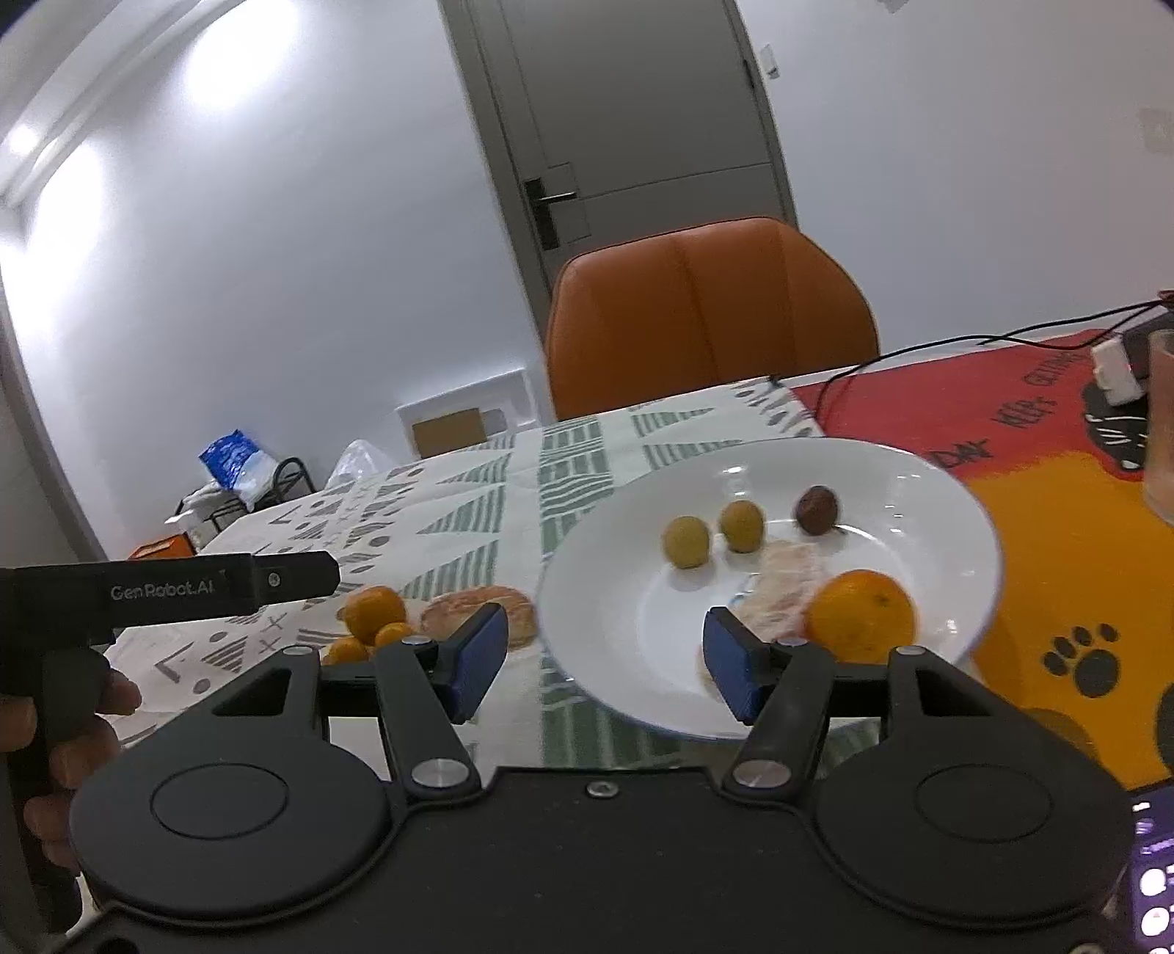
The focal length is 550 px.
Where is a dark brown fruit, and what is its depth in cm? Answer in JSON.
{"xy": [817, 511], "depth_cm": 26.6}
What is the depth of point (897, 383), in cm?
44.8
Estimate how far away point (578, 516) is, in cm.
37.1
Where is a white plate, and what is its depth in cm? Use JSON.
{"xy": [621, 617], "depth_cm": 25.4}
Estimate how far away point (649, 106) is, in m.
1.36
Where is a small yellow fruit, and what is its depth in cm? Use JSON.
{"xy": [687, 538], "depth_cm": 27.5}
